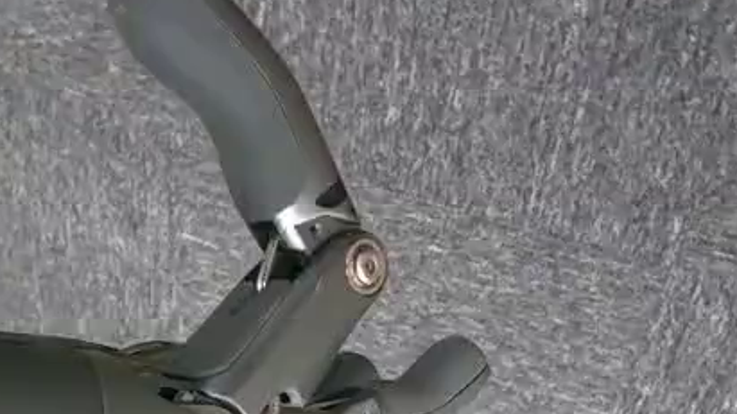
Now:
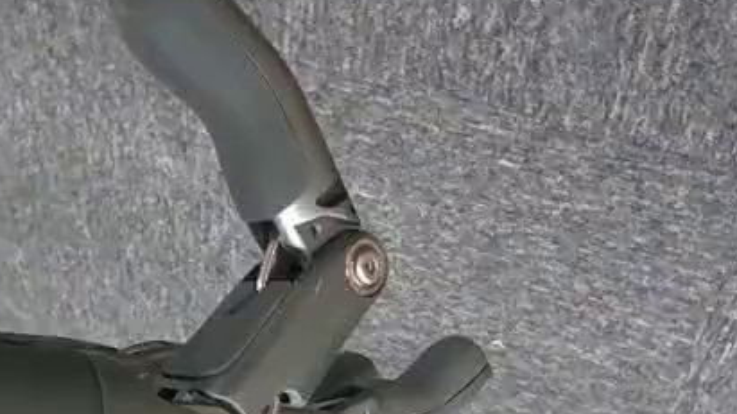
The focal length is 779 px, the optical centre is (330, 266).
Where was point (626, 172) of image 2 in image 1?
[544, 260]
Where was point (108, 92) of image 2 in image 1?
[62, 174]
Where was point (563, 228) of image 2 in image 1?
[490, 309]
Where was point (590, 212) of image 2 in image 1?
[513, 295]
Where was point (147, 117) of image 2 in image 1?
[100, 199]
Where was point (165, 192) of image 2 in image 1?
[117, 269]
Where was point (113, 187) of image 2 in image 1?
[66, 263]
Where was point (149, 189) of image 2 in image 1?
[101, 266]
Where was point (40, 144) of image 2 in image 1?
out of view
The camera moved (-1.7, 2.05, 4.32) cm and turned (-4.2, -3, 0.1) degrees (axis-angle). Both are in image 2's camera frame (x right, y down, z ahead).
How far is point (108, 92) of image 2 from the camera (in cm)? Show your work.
Match in image 1: (62, 174)
Lens distortion: small
With the camera's turn undone = (62, 174) rotated by (4.2, 3, -0.1) degrees = (104, 118)
Shift in y = 118 - 92 = 26 px
Pixels from centre = 118 - 266 = -148 px
Depth = (focal length * move down - pixels from centre * move ahead) / shift = (779 * 2.05 - (-148) * 4.32) / 26 = (1596.95 - (-639.36)) / 26 = 2236.31 / 26 = 86.0 cm
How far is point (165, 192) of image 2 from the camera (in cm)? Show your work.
Match in image 1: (117, 269)
Lens distortion: small
With the camera's turn undone = (117, 269) rotated by (4.2, 3, -0.1) degrees = (160, 212)
Shift in y = 212 - 192 = 20 px
Pixels from centre = 212 - 266 = -54 px
Depth = (focal length * move down - pixels from centre * move ahead) / shift = (779 * 2.05 - (-54) * 4.32) / 20 = (1596.95 - (-233.28)) / 20 = 1830.23 / 20 = 91.5 cm
